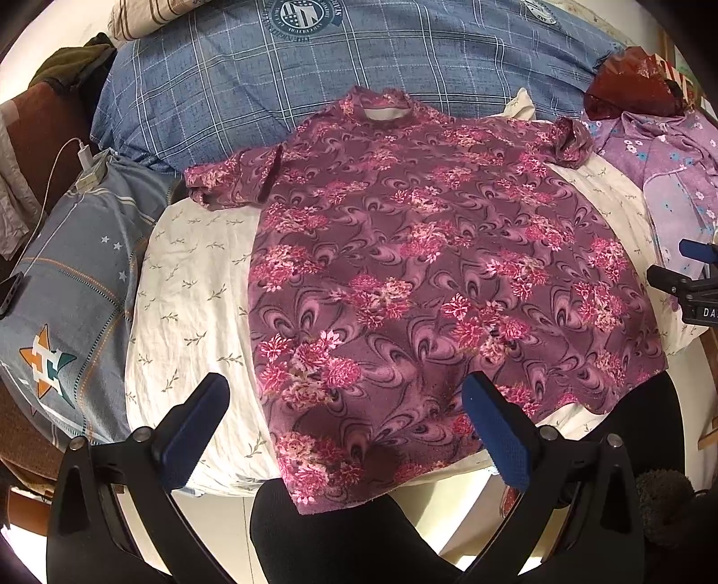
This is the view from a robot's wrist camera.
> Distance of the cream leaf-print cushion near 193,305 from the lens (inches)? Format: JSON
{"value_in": 10.0}
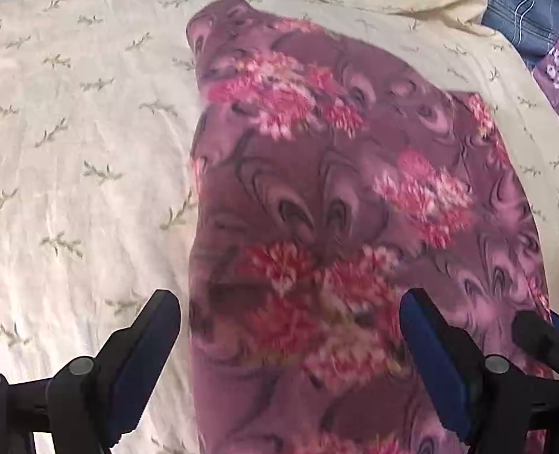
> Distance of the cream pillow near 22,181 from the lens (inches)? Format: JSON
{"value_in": 6.5}
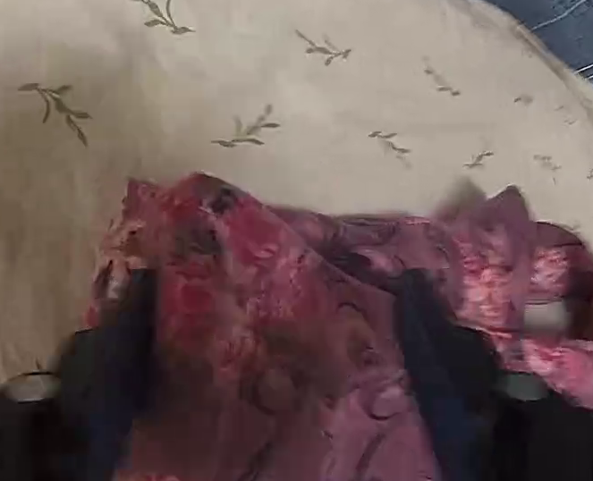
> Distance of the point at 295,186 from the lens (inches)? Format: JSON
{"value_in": 7.6}
